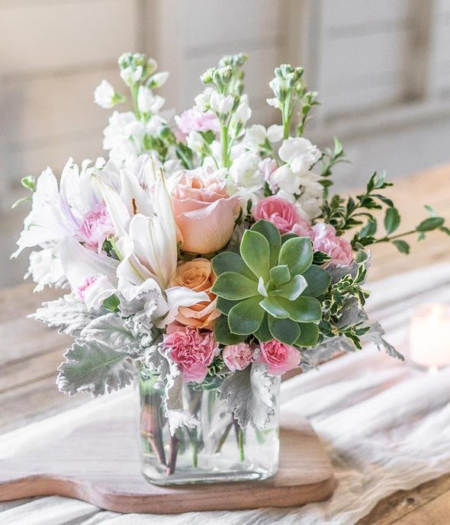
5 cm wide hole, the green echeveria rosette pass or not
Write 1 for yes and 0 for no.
0
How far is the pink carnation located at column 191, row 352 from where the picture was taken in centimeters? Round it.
~109 cm
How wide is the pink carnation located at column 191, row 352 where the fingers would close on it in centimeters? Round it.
~4 cm
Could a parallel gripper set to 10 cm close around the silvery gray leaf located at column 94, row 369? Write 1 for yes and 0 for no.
1
